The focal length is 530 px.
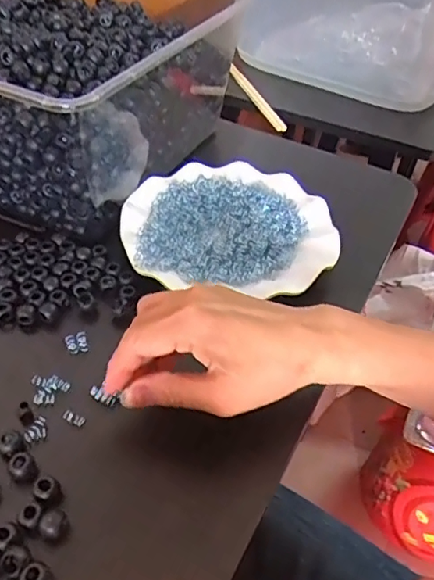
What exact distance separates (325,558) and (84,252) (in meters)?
0.347

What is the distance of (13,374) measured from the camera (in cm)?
37.7

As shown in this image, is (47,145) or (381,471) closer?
(47,145)

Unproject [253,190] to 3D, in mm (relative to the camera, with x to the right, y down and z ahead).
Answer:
(35, -95, 509)

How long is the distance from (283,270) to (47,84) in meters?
0.239

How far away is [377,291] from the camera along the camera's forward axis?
1.094 metres

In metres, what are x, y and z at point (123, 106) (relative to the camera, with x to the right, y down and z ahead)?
(-0.075, -0.148, 0.431)

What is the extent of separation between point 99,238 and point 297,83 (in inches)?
15.94

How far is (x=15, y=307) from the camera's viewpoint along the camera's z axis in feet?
1.341

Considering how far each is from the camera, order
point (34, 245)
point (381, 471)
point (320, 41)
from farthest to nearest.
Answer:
point (381, 471) → point (320, 41) → point (34, 245)

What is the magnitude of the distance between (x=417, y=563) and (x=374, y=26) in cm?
93.7

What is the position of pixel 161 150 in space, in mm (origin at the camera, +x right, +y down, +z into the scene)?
(-54, -137, 524)

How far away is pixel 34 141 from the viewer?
1.358ft

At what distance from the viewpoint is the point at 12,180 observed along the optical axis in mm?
466

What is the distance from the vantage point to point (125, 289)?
42.7 cm

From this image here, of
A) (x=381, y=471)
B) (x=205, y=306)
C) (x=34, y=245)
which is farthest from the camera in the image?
(x=381, y=471)

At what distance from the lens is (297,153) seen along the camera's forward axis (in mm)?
628

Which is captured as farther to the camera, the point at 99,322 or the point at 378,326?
the point at 99,322

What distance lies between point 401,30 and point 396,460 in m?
0.682

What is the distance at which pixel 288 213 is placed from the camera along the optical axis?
487 millimetres

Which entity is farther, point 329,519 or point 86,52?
point 329,519

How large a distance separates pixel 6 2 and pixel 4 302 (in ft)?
0.914

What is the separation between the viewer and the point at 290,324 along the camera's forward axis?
0.317 metres
